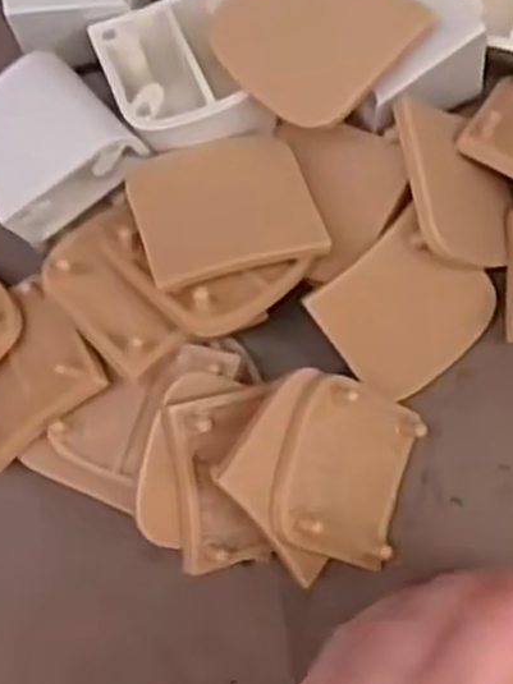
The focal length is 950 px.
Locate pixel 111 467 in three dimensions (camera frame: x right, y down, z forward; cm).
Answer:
(-4.6, 4.0, 30.2)

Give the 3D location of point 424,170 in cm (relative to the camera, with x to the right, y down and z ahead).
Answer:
(5.0, -5.1, 28.9)

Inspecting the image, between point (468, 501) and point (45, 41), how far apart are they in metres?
0.20

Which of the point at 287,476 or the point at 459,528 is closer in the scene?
the point at 287,476

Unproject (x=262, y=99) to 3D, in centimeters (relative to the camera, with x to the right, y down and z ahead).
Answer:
(0.2, -7.2, 29.1)

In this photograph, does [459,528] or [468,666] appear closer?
[468,666]

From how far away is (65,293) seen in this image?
11.53 inches

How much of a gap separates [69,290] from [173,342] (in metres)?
0.04

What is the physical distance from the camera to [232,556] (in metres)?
0.28

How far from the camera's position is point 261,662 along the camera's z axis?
0.967 ft

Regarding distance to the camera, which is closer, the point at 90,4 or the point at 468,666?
the point at 468,666

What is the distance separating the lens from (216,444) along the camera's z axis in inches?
11.30

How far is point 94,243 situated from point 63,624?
0.406 ft

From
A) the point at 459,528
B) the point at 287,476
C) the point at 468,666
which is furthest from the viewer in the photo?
the point at 459,528

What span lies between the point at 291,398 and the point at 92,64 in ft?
0.42

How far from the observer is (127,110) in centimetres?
30.1

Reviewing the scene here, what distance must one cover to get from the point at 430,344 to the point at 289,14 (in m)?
0.11

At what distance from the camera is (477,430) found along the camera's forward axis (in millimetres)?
313

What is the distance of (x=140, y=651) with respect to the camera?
0.983 feet

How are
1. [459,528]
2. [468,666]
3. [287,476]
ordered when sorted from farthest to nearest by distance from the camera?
[459,528] → [287,476] → [468,666]

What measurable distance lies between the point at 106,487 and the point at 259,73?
136mm

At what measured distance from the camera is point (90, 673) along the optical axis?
0.30m

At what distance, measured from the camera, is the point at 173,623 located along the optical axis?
29.9cm
